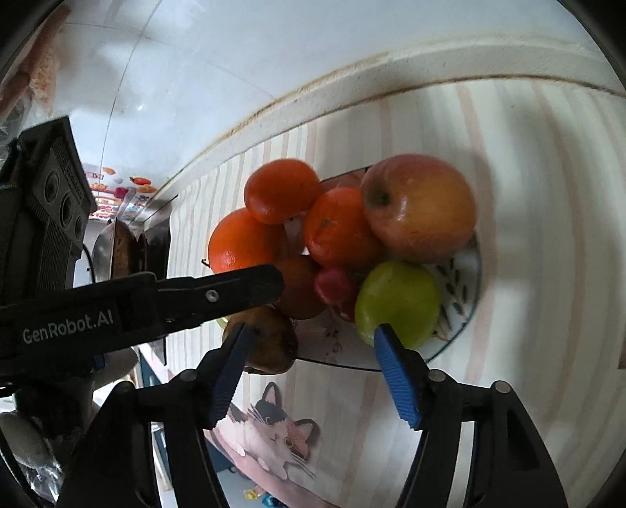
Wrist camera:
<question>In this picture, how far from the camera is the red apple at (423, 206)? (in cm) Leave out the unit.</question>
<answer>10.1</answer>
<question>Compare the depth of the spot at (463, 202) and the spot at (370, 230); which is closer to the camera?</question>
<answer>spot at (463, 202)</answer>
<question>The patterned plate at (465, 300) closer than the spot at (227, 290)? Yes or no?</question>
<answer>No</answer>
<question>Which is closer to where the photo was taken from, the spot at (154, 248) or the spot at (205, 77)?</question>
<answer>spot at (205, 77)</answer>
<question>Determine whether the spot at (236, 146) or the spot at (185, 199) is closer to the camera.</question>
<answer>spot at (236, 146)</answer>
